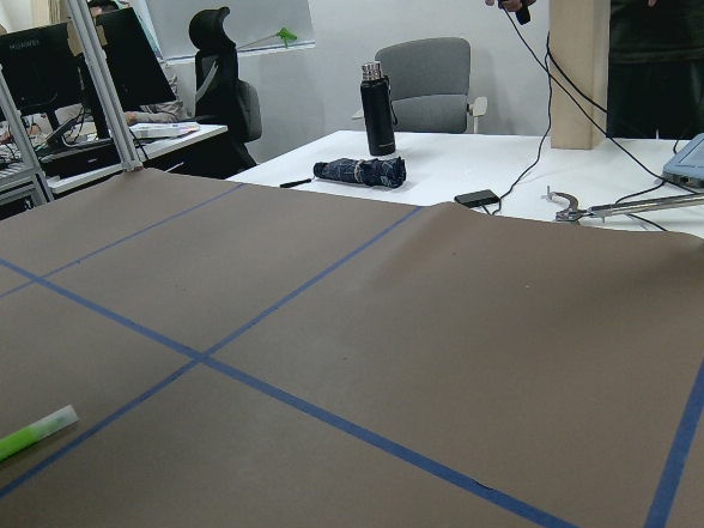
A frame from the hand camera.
Question: Of pixel [147, 175] and pixel [374, 320], which lies nearer to the camera?
Answer: Pixel [374, 320]

Question: Tell me: pixel [422, 400] or pixel [557, 493], which is nearer the camera?
Answer: Pixel [557, 493]

Question: Say the depth of pixel [472, 481].
Answer: 361 millimetres

Question: What's the camera depth reading for pixel [522, 444]?
Answer: 381 millimetres

Question: Estimate how far from the lens pixel [5, 505] is.
Answer: 416 millimetres

Question: How far do you reckon pixel [374, 320] is from pixel [557, 493]?
Answer: 253 millimetres

